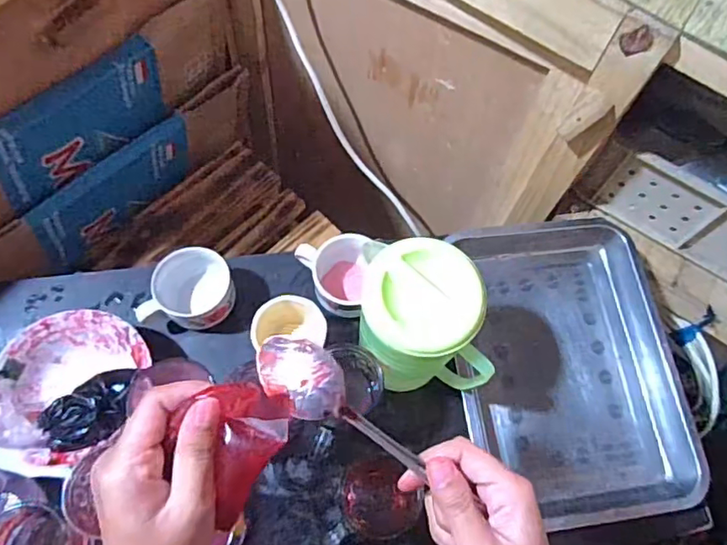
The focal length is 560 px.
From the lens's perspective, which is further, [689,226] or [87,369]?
[689,226]

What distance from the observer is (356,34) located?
78.9cm

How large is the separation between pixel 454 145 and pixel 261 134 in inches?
16.30

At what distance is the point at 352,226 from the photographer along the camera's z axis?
0.990m

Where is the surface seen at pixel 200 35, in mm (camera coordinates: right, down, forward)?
(-232, -340, 810)

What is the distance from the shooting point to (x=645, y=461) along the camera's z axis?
64.5 cm

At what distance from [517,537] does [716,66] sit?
1.568 ft

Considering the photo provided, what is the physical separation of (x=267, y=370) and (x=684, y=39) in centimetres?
49.7

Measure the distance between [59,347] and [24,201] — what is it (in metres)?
0.188

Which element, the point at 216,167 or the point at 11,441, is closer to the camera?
the point at 11,441

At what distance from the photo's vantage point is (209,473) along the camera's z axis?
285 mm

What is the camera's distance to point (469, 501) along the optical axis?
301mm

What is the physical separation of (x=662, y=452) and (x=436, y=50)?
0.574 meters

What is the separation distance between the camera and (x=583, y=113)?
60.8 cm

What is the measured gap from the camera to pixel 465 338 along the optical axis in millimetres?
488

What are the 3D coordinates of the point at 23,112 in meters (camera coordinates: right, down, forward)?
(-0.385, -0.183, 0.658)

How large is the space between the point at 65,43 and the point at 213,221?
285mm

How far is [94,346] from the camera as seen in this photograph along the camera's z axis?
2.130 feet

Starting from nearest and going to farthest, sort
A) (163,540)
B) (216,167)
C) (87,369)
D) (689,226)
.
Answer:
(163,540) → (87,369) → (689,226) → (216,167)

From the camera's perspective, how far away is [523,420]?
654mm

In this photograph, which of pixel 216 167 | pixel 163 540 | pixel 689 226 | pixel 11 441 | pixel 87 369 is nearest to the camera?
pixel 163 540

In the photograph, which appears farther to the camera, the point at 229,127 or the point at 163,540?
the point at 229,127

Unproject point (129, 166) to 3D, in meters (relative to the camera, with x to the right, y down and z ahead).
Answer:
(-0.325, -0.149, 0.799)
